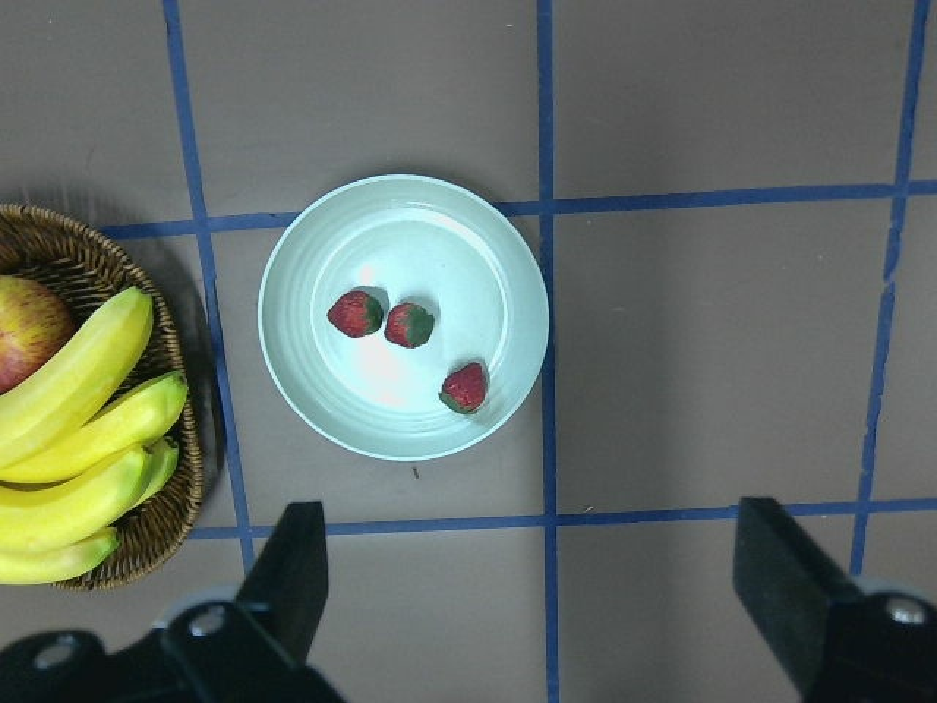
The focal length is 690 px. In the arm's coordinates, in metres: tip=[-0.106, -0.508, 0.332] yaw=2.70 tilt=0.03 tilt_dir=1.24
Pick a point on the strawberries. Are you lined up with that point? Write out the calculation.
Strawberries: at (355, 314)
Where the gripper would land: (505, 295)
Offset right in the image ≈ -0.099 m
Offset up in the image ≈ -0.007 m
Image right, in the arm's axes = (cos(yaw), sin(yaw)) = (cos(2.70), sin(2.70)) = (-0.904, 0.427)
Image up, in the arm's axes = (-sin(yaw), cos(yaw)) = (-0.427, -0.904)
Move = offset right * image right + offset up * image up = -0.099 * (-0.904, 0.427) + (-0.007) * (-0.427, -0.904) = (0.092, -0.036) m
Target = tip + move = (-0.106, -0.508) + (0.092, -0.036) = (-0.014, -0.544) m
Distance to move = sqrt(0.092^2 + (-0.036)^2) = 0.099 m
Lined up (within 0.02 m)? 0.099 >= 0.02, so no
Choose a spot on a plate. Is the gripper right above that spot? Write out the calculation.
Plate: at (439, 243)
Where the gripper would land: (505, 295)
Offset right in the image ≈ -0.044 m
Offset up in the image ≈ 0.035 m
Image right, in the arm's axes = (cos(yaw), sin(yaw)) = (cos(2.70), sin(2.70)) = (-0.904, 0.427)
Image up, in the arm's axes = (-sin(yaw), cos(yaw)) = (-0.427, -0.904)
Move = offset right * image right + offset up * image up = -0.044 * (-0.904, 0.427) + 0.035 * (-0.427, -0.904) = (0.025, -0.050) m
Target = tip + move = (-0.106, -0.508) + (0.025, -0.050) = (-0.081, -0.558) m
Distance to move = sqrt(0.025^2 + (-0.050)^2) = 0.056 m
Lined up (within 0.02 m)? 0.056 >= 0.02, so no
